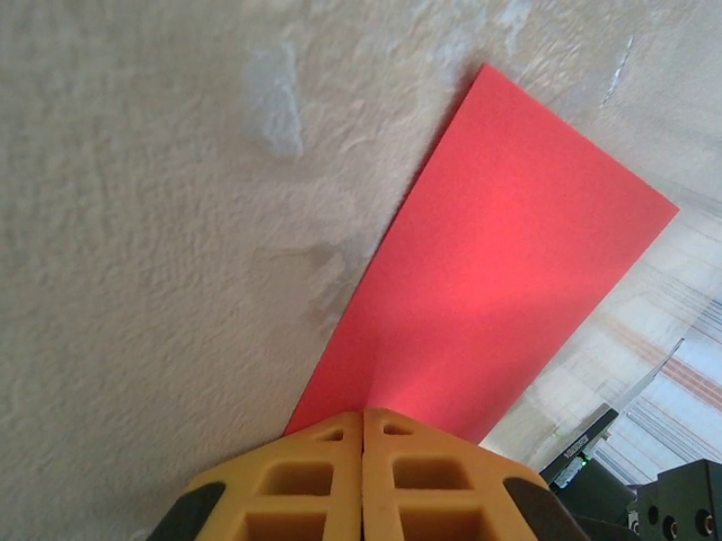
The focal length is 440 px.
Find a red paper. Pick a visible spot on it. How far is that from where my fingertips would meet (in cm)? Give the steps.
Where the fingertips would meet: pixel (360, 428), depth ≈ 9.4 cm
Red paper: pixel (520, 224), depth ≈ 8.3 cm
Forward = object depth − fingertip depth = 8.3 − 9.4 = -1.1 cm
Right of the fingertips ≈ 3.0 cm
Down from the fingertips ≈ -4.2 cm
Total distance = √(forward² + right² + down²) = √((-1.1)² + 3.0² + (-4.2)²) = 5.3 cm
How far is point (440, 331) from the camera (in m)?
0.09
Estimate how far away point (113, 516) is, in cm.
6.3
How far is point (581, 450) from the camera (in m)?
0.45
